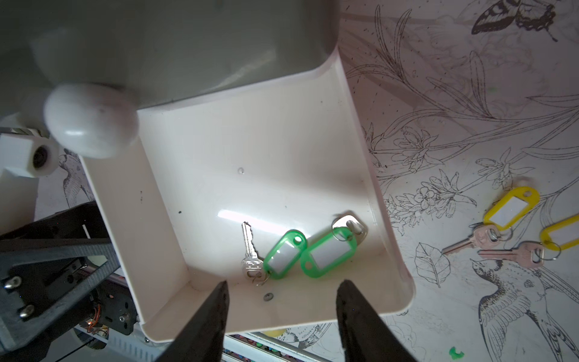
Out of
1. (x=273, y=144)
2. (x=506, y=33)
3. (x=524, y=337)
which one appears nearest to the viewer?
(x=273, y=144)

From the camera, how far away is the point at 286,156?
16.4cm

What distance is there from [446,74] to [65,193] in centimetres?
57.1

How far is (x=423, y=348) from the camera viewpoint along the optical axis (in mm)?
236

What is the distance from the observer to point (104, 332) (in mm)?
353

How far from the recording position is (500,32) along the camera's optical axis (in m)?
0.188

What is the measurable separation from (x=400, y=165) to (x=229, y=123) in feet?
0.595

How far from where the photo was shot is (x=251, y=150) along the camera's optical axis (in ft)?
0.528

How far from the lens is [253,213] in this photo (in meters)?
0.174

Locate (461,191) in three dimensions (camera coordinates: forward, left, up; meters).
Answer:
(0.209, -0.183, -0.013)

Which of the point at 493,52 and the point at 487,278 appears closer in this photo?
the point at 493,52

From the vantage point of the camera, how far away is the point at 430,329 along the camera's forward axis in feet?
0.760

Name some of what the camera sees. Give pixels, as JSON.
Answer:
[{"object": "small green scrap", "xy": [454, 353]}]

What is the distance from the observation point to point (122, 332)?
1.089ft

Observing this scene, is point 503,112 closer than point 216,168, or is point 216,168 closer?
point 216,168

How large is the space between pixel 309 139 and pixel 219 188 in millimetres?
83

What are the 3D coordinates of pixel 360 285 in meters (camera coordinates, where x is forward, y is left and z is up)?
(0.160, -0.060, -0.079)

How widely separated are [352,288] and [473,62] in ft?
0.784
